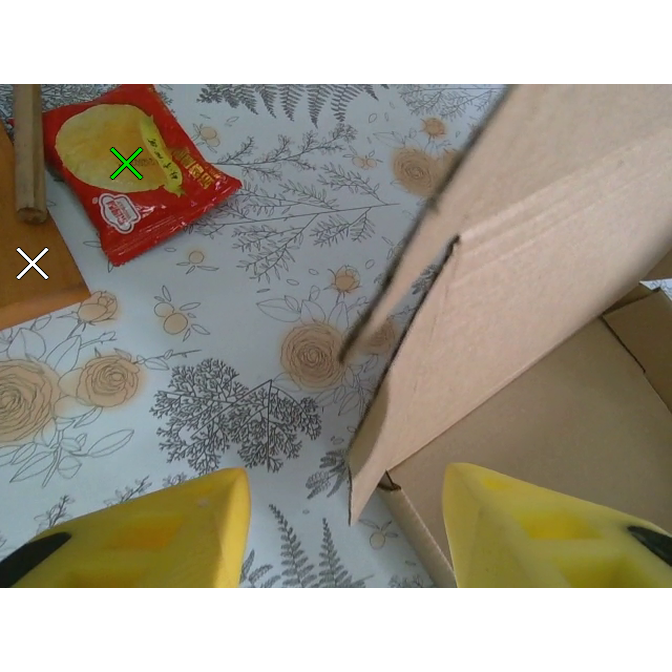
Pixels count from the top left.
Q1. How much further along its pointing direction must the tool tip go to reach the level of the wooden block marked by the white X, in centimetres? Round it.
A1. ~12 cm.

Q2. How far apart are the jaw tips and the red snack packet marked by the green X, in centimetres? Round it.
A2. ~22 cm.

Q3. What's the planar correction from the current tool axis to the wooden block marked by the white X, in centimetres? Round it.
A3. Left: 15 cm / up: 2 cm.

